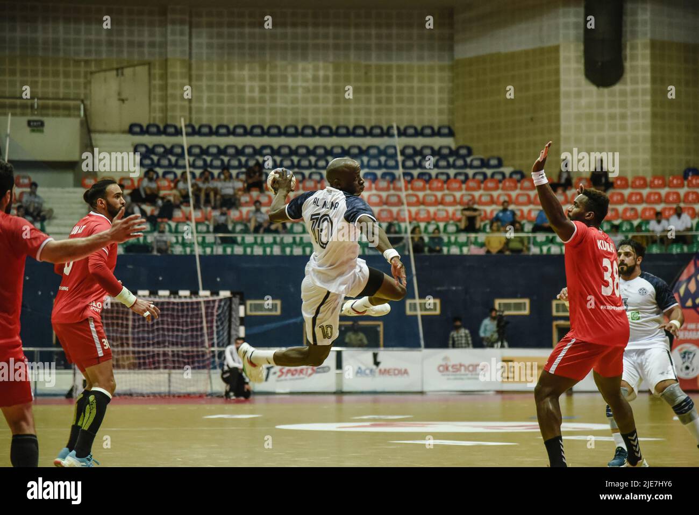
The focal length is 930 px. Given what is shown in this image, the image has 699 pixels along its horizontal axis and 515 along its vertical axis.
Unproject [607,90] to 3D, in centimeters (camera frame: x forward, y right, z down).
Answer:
(3020, 842, -545)

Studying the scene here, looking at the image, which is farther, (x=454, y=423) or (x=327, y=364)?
(x=327, y=364)

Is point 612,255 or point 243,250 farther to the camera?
point 243,250

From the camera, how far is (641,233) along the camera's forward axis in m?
24.1

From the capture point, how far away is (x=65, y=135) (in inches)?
1222

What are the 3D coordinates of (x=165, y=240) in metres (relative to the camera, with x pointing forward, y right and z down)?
(24.02, -4.76, -0.43)

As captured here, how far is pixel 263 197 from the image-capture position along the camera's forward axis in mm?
27688

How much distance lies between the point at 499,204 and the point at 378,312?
20.2 m

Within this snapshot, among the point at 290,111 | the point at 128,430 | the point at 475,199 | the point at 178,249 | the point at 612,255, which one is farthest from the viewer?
the point at 290,111

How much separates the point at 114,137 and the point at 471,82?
12852 millimetres

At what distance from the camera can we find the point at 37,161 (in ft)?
90.8

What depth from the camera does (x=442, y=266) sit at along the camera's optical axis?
24.5 metres

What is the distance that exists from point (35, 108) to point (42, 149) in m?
2.38

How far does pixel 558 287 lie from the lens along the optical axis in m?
24.7

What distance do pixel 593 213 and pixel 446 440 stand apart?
4.31 meters

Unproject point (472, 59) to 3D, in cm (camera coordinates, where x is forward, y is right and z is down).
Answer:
(3341, 445, -713)

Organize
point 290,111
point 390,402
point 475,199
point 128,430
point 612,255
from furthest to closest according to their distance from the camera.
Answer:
1. point 290,111
2. point 475,199
3. point 390,402
4. point 128,430
5. point 612,255

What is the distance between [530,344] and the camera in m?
24.7

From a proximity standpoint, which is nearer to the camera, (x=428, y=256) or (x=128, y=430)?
(x=128, y=430)

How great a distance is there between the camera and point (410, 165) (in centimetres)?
3077

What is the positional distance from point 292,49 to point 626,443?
27.6 m

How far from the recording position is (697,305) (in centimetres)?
2316

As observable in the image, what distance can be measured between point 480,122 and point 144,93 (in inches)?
477
